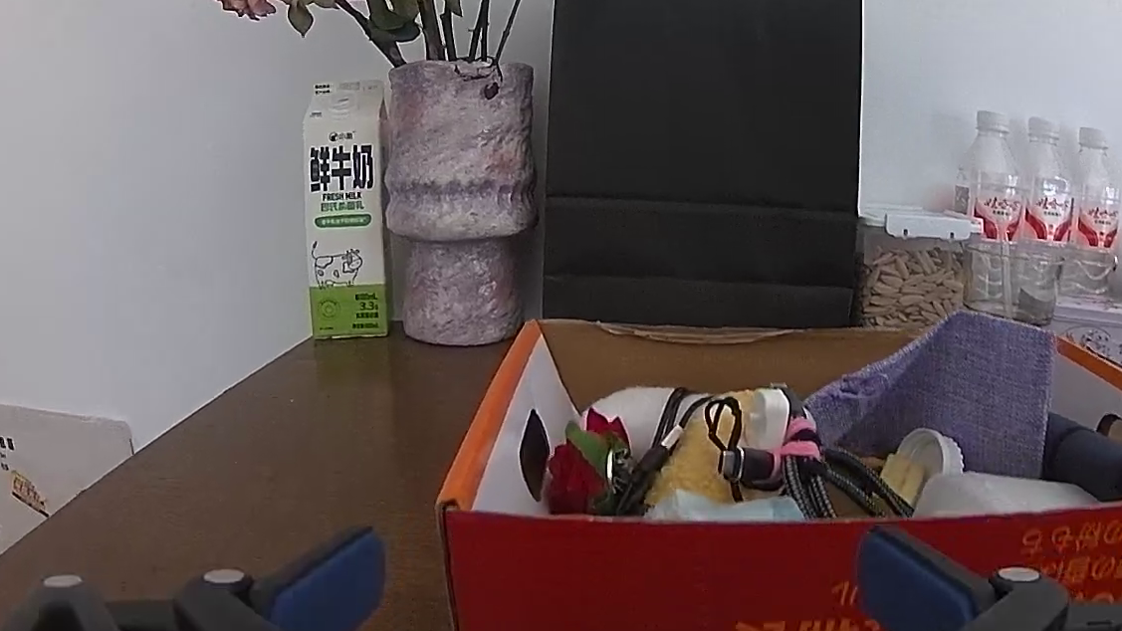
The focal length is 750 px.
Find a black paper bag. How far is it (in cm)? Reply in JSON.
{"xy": [703, 159], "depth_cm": 58.4}
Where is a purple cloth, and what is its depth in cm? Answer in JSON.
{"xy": [979, 375], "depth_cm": 33.2}
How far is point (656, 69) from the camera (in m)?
0.570
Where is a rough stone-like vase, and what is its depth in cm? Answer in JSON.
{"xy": [459, 155], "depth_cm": 58.1}
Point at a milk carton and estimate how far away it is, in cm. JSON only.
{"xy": [342, 114], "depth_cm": 60.6}
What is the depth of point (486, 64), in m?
0.568
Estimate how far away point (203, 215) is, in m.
0.734
